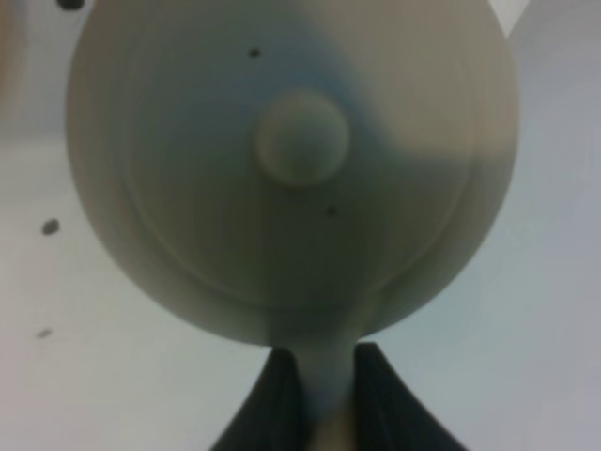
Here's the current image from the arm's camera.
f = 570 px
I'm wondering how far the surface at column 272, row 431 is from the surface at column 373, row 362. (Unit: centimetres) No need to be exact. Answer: Between the surface at column 373, row 362 and the surface at column 272, row 431, the distance is 3 cm.
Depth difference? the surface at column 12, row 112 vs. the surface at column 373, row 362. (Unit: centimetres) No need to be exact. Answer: In this image, the surface at column 12, row 112 is behind the surface at column 373, row 362 by roughly 5 cm.
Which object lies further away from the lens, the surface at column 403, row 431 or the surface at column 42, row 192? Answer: Of the surface at column 403, row 431 and the surface at column 42, row 192, the one with the larger depth is the surface at column 42, row 192.
